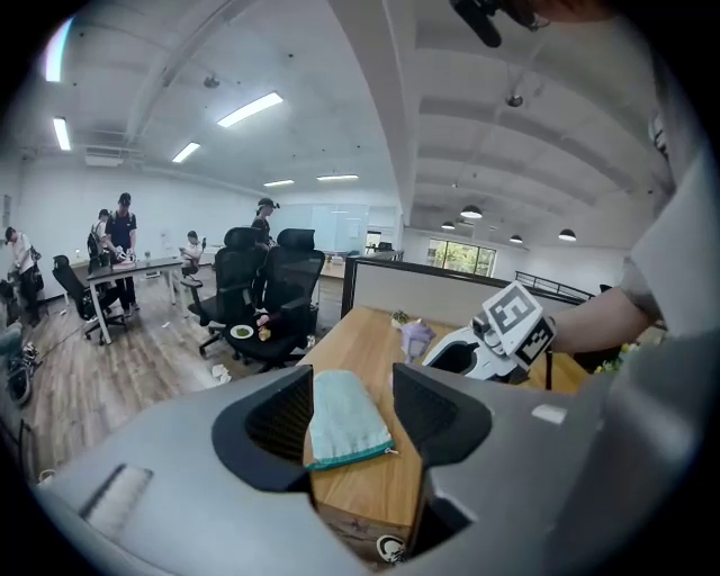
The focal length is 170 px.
Relative to the camera, the surface at (342, 138) sits at a depth of 3.5 metres.
Measured from the camera, the surface at (483, 190) sits behind the surface at (255, 363) by 3.1 metres.
In this photo, of the surface at (252, 240) and the surface at (410, 302), the more distant one is the surface at (252, 240).
